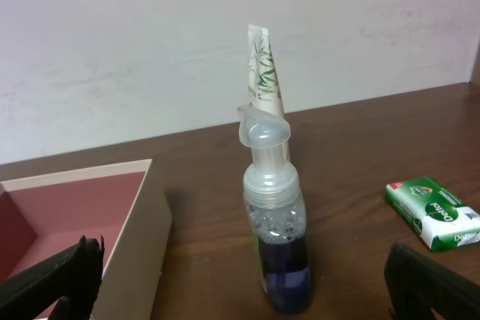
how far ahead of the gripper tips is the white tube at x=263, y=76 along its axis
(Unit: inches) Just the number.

8.8

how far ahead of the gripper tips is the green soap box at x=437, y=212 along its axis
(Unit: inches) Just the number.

6.6

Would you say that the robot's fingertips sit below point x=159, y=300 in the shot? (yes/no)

no

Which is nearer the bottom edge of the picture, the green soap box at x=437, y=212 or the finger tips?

the finger tips

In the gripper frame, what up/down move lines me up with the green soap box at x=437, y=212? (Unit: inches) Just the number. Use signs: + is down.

+3.8

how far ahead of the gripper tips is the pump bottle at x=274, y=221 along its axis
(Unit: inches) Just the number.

3.6

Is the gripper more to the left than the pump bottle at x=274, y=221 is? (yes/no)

yes

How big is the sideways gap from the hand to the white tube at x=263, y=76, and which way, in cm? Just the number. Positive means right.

+1.9

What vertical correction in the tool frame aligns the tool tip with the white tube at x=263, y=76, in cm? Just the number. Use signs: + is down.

-2.7

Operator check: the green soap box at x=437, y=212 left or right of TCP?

right

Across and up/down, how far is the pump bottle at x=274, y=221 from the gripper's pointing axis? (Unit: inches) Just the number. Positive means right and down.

(+0.8, +2.0)

